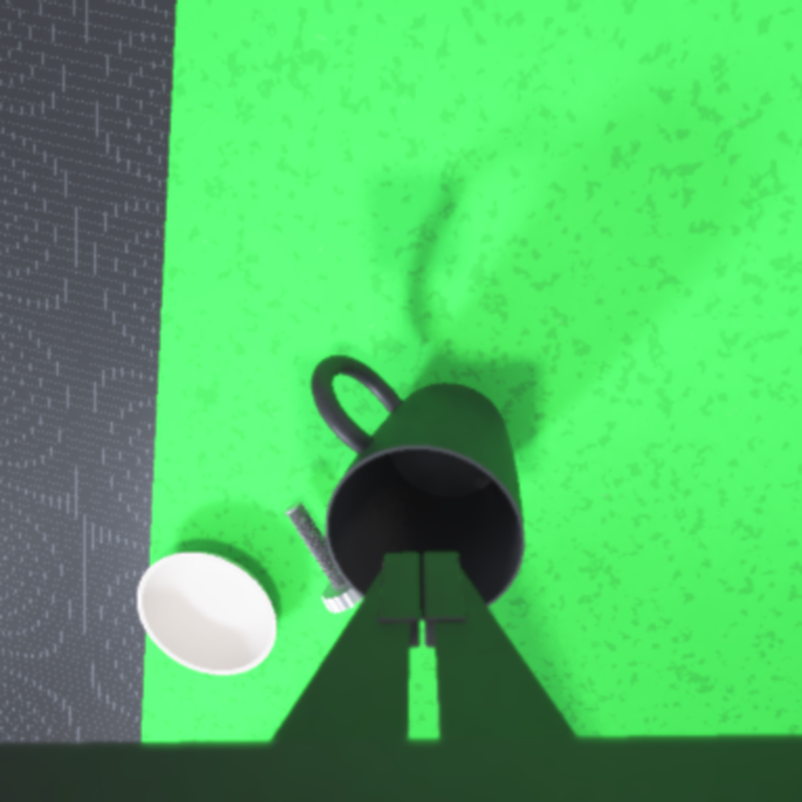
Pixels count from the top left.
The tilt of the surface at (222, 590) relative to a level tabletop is 0 deg.
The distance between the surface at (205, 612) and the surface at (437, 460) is 0.199 metres.
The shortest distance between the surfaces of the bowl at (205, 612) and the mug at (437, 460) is 0.109 metres.
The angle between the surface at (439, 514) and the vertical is 6 deg.
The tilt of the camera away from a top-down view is 22 deg.
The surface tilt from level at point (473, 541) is 86 deg.
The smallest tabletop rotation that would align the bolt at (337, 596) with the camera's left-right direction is 61 deg.
